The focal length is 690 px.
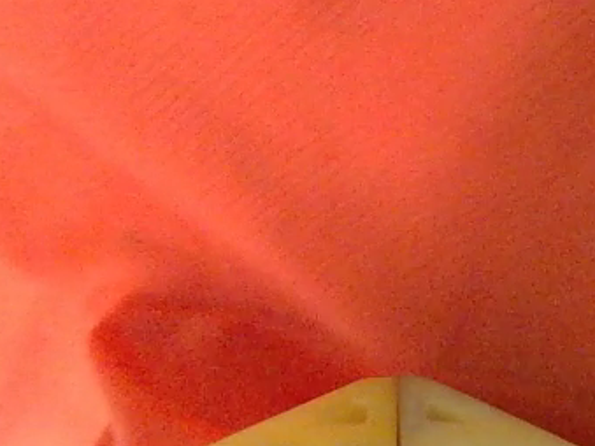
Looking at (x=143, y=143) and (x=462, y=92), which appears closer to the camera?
(x=462, y=92)

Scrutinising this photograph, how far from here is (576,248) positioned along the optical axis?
0.262 feet

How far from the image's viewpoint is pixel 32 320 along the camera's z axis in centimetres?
17.9

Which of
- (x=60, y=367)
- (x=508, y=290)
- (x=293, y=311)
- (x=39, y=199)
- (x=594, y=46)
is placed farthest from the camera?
(x=60, y=367)

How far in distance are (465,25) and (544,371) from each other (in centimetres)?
4.8

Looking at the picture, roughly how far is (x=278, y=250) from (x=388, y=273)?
18 millimetres

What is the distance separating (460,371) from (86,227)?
78 millimetres

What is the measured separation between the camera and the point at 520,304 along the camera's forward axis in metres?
0.09

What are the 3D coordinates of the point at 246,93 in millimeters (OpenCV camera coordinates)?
(-7, -19, 99)

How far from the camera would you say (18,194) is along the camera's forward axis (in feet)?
0.49

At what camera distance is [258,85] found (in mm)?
97

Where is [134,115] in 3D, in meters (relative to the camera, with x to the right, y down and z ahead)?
(-0.026, -0.018, 0.116)

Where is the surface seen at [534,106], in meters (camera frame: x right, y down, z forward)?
(0.027, -0.013, 0.075)

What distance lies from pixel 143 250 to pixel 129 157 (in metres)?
0.02

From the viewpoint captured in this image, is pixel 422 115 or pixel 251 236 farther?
pixel 251 236

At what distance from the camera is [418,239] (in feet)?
0.30

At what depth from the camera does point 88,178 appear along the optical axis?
0.429 ft

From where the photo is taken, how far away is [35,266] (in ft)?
0.53

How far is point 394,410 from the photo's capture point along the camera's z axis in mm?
82

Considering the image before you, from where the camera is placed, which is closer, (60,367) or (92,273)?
(92,273)

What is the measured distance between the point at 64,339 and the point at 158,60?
90 millimetres

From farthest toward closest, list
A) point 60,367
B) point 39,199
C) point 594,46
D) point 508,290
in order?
point 60,367 → point 39,199 → point 508,290 → point 594,46
